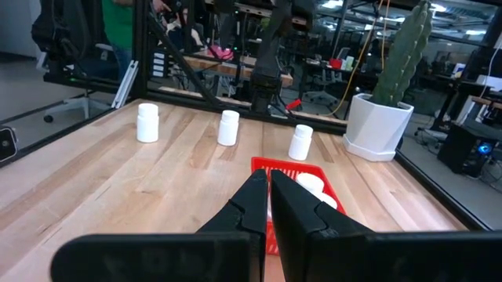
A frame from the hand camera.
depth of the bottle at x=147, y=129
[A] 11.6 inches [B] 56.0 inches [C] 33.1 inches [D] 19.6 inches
D
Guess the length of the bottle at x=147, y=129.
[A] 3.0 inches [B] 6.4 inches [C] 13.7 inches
A
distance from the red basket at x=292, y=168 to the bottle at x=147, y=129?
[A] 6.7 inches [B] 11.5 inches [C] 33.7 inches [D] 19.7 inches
B
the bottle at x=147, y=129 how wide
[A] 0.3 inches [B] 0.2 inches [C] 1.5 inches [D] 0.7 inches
C
